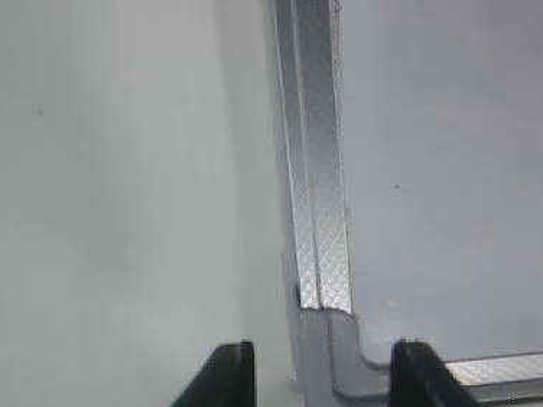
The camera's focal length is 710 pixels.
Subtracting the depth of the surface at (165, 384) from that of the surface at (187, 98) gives -0.040 meters.
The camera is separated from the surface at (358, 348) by 0.287 meters.
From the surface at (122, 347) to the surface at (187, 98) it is 0.108 meters.
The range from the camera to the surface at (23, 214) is 0.278 meters.
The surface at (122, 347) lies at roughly 0.298 meters from the camera.
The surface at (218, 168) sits 0.274 meters from the camera.
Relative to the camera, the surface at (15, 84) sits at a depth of 0.262 meters.
